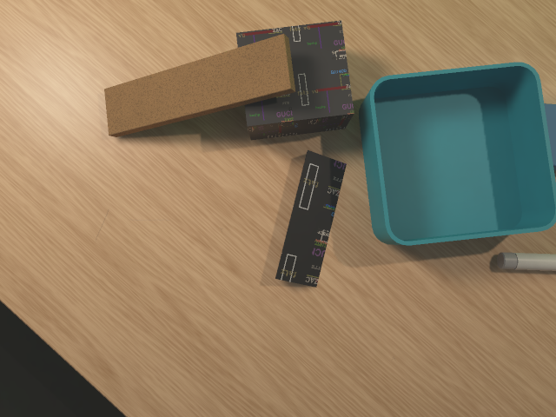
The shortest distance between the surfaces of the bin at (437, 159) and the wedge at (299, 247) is 2 centimeters.
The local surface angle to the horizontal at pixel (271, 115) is 0 degrees.
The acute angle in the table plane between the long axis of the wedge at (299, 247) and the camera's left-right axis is 76 degrees.
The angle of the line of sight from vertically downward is 4 degrees.
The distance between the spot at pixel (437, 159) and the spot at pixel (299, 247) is 18 centimeters.
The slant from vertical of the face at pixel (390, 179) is 90 degrees.
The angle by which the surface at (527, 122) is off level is 90 degrees.
